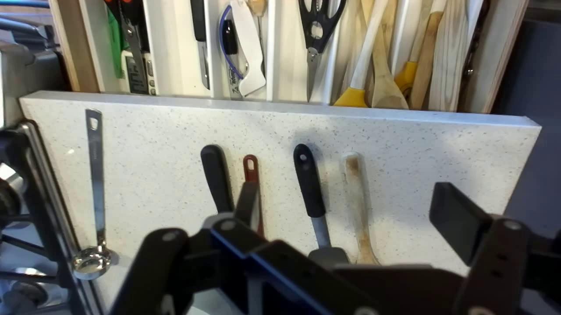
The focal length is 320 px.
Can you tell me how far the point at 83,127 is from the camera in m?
0.442

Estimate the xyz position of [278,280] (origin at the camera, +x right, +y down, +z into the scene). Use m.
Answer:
(-0.001, 0.032, 0.083)

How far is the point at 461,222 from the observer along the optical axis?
0.435 ft

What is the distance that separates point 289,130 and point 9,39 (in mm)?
496

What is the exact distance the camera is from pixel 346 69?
1.629ft

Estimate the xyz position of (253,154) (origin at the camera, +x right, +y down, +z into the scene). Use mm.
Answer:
(-39, -6, 440)

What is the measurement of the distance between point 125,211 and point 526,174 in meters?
0.573

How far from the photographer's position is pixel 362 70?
18.56 inches

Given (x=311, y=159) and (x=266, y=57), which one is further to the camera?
(x=266, y=57)

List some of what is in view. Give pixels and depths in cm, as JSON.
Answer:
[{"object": "wooden handle", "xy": [356, 188], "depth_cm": 43.6}]

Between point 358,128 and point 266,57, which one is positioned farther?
point 266,57

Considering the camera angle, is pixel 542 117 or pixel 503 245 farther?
pixel 542 117

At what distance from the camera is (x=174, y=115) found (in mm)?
423

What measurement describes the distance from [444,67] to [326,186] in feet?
0.813

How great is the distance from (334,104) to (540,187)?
11.19 inches

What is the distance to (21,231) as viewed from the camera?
53.7cm

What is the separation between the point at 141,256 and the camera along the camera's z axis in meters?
0.098

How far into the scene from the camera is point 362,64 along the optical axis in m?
0.469
